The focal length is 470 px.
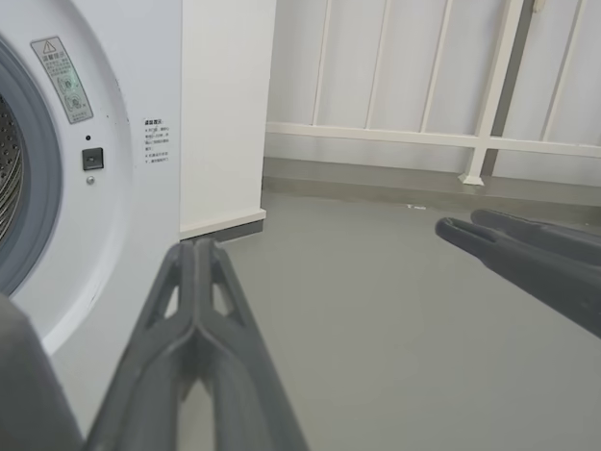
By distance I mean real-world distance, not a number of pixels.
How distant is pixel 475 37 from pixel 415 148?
43.2 cm

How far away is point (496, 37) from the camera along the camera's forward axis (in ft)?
5.68

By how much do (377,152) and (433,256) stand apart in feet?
2.12

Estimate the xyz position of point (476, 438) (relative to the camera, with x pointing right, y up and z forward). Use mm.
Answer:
(286, -353, 845)

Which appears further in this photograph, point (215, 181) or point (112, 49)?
point (215, 181)

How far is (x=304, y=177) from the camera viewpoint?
6.110 ft

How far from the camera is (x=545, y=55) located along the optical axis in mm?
1734

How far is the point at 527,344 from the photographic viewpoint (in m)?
1.12

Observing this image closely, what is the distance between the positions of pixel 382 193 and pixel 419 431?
1.17 metres

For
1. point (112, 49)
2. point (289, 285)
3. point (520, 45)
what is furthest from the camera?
point (520, 45)

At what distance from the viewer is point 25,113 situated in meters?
0.39

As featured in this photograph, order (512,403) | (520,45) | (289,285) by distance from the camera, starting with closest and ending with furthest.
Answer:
1. (512,403)
2. (289,285)
3. (520,45)

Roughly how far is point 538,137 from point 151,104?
5.617 ft

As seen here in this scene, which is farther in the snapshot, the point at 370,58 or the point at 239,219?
the point at 370,58

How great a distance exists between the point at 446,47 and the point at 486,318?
1.02 m

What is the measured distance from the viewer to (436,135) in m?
1.87

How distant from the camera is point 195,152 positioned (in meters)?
1.20

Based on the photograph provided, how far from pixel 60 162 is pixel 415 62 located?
1600mm

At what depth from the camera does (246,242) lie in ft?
4.64

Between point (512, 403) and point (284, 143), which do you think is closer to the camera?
point (512, 403)

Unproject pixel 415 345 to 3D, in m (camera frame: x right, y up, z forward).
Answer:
(0.236, -0.254, 1.060)

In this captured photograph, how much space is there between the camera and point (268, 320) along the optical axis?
1068 millimetres

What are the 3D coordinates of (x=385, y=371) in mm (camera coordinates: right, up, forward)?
(159, -285, 967)
